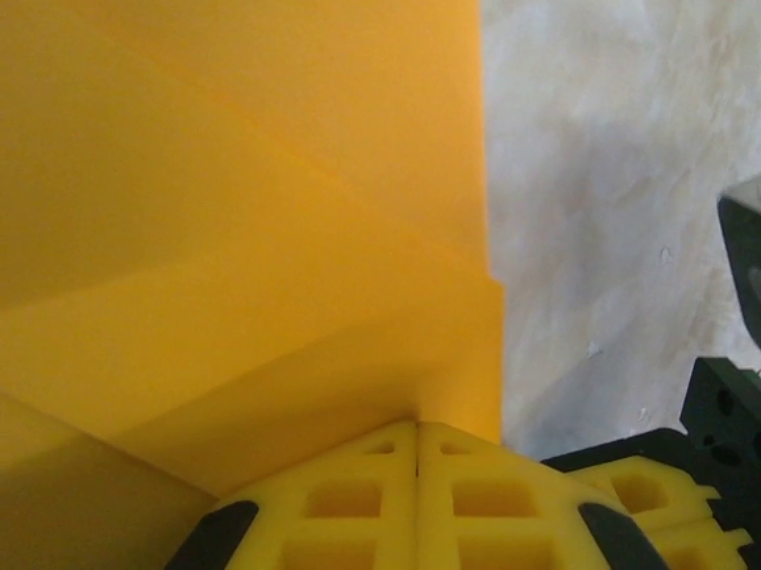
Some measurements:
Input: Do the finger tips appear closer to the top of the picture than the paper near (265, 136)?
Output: no
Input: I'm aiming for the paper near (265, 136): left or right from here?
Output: left
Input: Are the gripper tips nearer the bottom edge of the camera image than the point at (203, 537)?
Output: no
